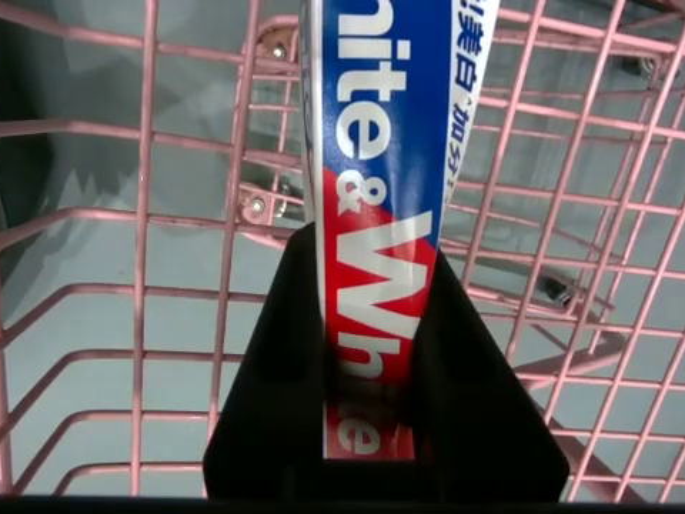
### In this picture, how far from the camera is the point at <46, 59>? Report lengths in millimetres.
633 mm

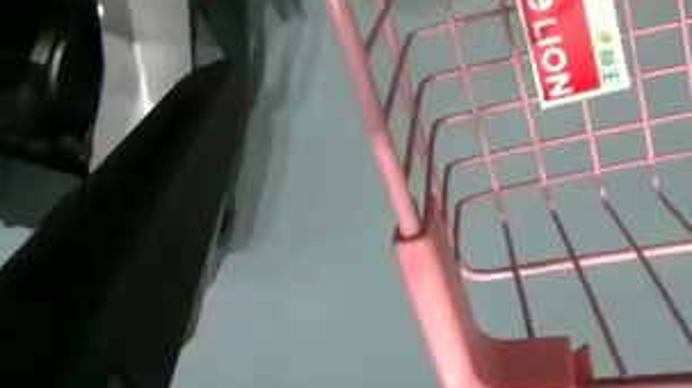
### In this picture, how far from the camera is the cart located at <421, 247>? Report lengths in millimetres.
234 mm

